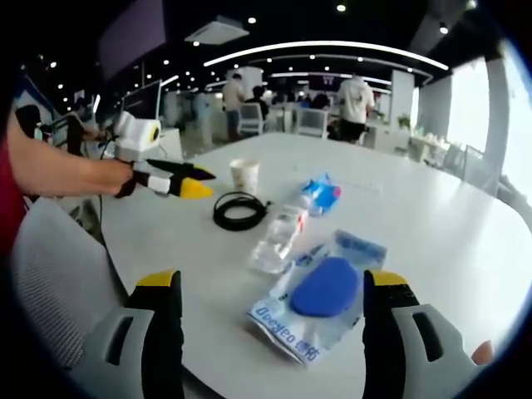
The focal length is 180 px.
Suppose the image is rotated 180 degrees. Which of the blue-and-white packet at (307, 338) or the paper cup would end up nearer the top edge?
The blue-and-white packet
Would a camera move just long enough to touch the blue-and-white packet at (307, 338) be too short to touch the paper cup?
Yes
